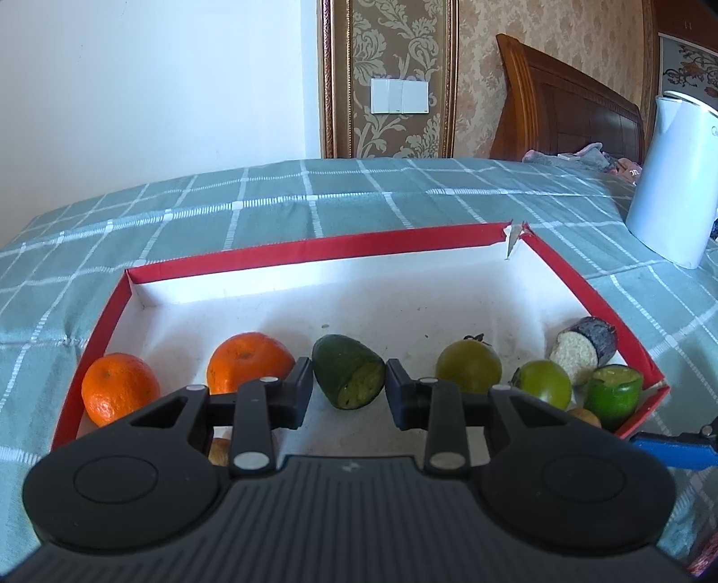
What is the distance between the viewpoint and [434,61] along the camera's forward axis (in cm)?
71.8

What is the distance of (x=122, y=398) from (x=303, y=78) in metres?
0.771

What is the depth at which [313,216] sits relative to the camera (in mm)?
354

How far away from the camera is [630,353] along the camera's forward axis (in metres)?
0.149

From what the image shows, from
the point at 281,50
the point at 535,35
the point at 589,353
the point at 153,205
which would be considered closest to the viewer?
the point at 589,353

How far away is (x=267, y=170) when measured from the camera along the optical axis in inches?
19.15

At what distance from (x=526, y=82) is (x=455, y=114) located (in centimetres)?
30.5

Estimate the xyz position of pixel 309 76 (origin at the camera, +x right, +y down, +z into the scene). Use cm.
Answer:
(-9.2, -47.2, 65.3)

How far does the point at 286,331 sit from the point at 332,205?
20.9 centimetres

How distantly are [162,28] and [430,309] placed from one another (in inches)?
30.34

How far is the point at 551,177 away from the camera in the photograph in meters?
0.534

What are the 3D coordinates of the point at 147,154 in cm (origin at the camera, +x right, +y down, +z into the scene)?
(-45.7, -29.2, 61.7)

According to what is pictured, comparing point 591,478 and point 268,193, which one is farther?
point 268,193

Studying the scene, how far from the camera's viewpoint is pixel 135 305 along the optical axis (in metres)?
0.210

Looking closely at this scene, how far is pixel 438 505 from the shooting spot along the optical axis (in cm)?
4.7

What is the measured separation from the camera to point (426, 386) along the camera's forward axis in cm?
10.1

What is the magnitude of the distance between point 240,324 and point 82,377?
0.109 m

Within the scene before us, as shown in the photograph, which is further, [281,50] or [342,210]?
[281,50]

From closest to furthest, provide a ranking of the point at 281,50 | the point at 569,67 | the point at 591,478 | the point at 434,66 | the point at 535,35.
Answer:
the point at 591,478, the point at 281,50, the point at 434,66, the point at 535,35, the point at 569,67

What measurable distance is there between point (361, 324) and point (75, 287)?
0.277m

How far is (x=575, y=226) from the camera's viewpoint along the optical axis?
35.4 centimetres

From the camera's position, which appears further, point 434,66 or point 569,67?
point 569,67

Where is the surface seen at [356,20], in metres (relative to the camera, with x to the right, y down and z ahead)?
(0.014, -0.590, 0.580)
